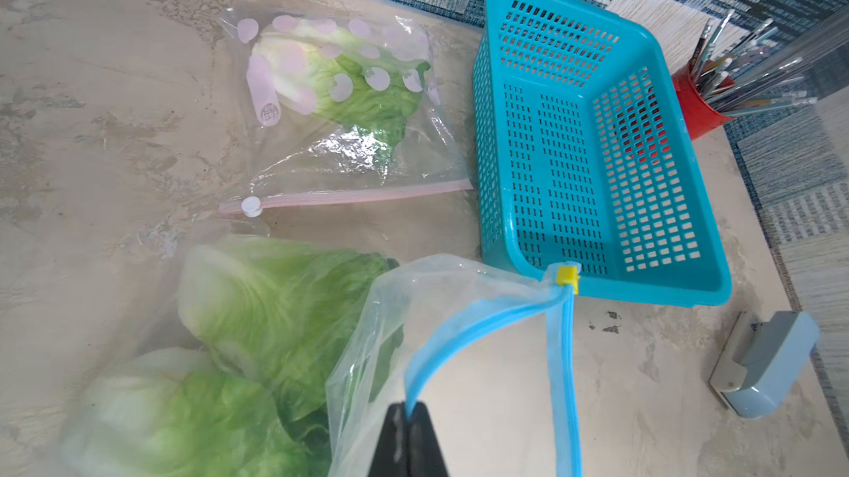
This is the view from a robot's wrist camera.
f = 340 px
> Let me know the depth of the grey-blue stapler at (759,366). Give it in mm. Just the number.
400
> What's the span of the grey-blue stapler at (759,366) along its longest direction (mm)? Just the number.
144
